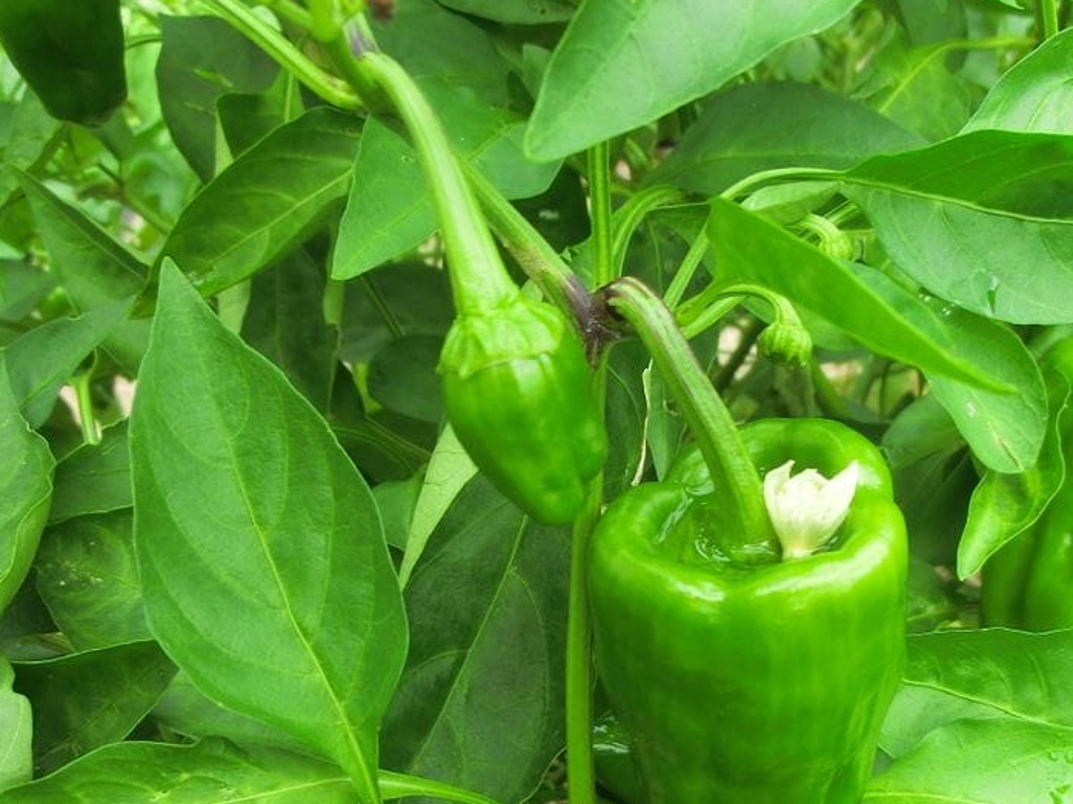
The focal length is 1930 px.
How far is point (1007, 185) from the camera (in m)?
0.332
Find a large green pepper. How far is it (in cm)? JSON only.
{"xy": [752, 677], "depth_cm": 33.2}
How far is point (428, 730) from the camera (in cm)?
38.1
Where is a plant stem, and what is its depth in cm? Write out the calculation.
Pixel: (698, 414)
Endpoints: (629, 277), (766, 546)
Size in pixels = sqrt((766 - 629)**2 + (546 - 277)**2) = 302 px
Actual size ~ 5.0 cm
Distance = focal length * actual size / size in pixels = 1930 * 5.0 / 302 = 32.0 cm
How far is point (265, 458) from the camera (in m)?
0.320
